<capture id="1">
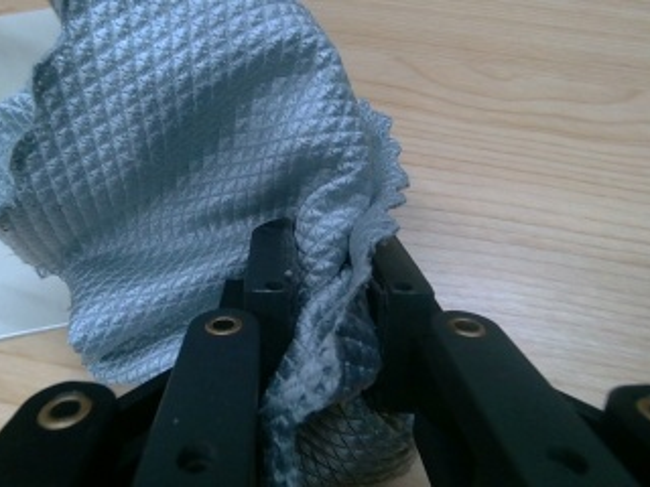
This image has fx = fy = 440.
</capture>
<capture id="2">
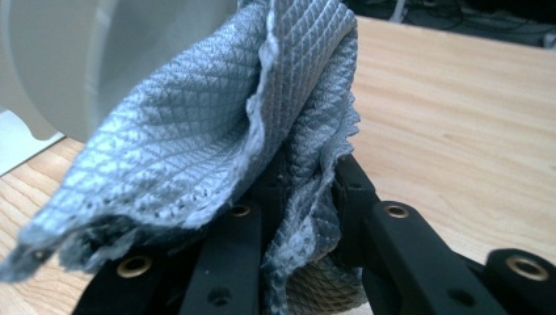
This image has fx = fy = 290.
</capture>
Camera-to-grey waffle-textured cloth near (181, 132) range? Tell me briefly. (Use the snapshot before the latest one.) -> Its depth is about 0.078 metres.
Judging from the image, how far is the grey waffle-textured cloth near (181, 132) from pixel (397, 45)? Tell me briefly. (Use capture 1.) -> It comes to 0.109 metres.
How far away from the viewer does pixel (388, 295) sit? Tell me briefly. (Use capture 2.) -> That's 0.064 metres.
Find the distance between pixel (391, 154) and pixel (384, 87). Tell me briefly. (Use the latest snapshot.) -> Roughly 0.086 metres in a straight line.
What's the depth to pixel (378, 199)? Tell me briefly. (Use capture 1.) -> Maybe 0.097 metres.
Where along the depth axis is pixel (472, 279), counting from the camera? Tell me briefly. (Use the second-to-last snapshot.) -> 0.121 metres.
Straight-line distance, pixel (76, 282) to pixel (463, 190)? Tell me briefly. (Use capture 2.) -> approx 0.268 metres
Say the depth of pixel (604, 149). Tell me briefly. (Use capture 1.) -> Close to 0.141 metres.
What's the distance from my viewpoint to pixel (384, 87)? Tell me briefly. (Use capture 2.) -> I'd estimate 0.280 metres.
